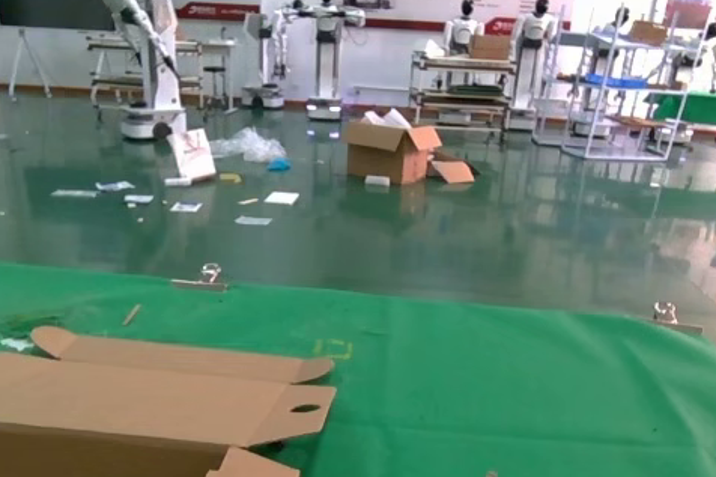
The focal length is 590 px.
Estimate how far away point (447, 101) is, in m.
5.309
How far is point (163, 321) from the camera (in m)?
0.667
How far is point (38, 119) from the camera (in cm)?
507.3
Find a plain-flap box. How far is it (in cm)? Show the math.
Pixel: (394, 154)
Edges: (348, 150), (428, 156)
Span in pixels = √((428 − 348)² + (156 − 150)²) = 80 px
Actual span ≈ 55.6 cm
Depth = focal length × actual span / span in pixels = 590 × 55.6 / 80 = 410.1 cm
